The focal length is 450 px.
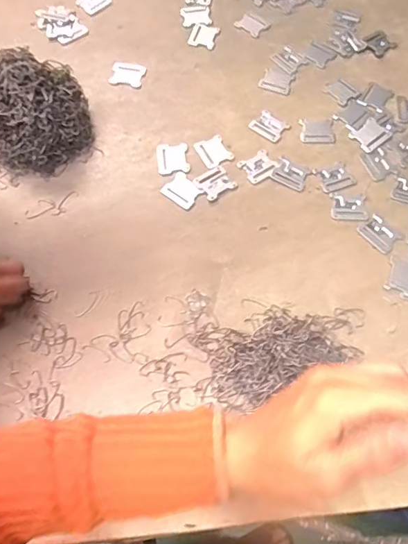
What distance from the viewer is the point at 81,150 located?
26.77 inches

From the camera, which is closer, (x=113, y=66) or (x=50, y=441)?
(x=50, y=441)

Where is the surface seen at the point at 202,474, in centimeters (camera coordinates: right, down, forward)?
(-0.1, 11.7, 25.6)

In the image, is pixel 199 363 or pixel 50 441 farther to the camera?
pixel 199 363

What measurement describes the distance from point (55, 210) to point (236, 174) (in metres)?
0.27

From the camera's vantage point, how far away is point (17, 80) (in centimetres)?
60.3

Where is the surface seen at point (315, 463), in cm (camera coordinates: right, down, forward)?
(5.8, 9.9, 22.8)

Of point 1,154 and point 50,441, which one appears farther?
point 1,154

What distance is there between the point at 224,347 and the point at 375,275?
22.3 cm

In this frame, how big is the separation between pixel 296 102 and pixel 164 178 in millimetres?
254

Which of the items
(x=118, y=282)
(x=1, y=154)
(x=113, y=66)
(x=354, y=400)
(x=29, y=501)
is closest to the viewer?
(x=354, y=400)

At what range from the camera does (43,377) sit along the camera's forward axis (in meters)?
0.53

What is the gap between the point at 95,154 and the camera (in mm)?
681

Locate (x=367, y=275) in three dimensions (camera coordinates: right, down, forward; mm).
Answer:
(215, 5, 587)

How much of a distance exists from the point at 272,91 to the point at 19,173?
1.372 feet

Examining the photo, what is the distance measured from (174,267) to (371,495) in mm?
354

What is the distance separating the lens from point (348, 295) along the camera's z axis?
57.7 cm

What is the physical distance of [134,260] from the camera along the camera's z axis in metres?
0.60

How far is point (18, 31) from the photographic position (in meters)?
0.80

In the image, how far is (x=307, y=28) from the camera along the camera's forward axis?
2.626 ft

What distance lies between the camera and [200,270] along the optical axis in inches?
23.41

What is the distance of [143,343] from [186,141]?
0.32 m

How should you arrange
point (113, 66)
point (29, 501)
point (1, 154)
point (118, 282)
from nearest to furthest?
1. point (29, 501)
2. point (118, 282)
3. point (1, 154)
4. point (113, 66)
